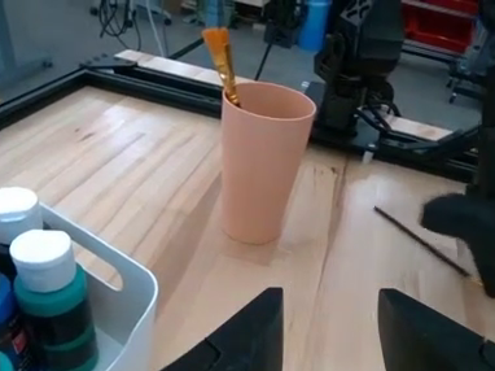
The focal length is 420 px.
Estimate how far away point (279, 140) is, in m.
0.325
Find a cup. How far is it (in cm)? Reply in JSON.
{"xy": [267, 127], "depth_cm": 31.5}
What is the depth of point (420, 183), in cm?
55.9
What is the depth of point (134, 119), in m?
0.553
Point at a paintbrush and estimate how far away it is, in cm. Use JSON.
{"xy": [215, 34], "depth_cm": 30.0}
